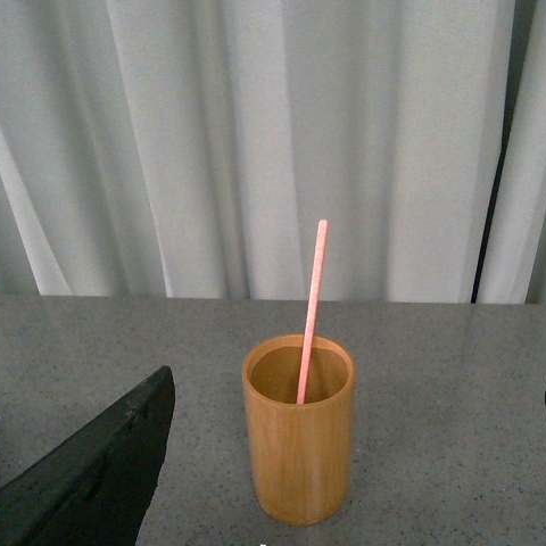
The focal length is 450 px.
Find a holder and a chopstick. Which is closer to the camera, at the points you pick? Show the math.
Holder: pixel (297, 451), depth: about 31.0 cm
Chopstick: pixel (311, 308), depth: about 35.1 cm
Depths: 31.0 < 35.1
Closer to the camera: holder
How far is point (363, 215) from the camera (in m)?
0.62
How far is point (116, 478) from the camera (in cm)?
7.6
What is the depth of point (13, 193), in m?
0.58
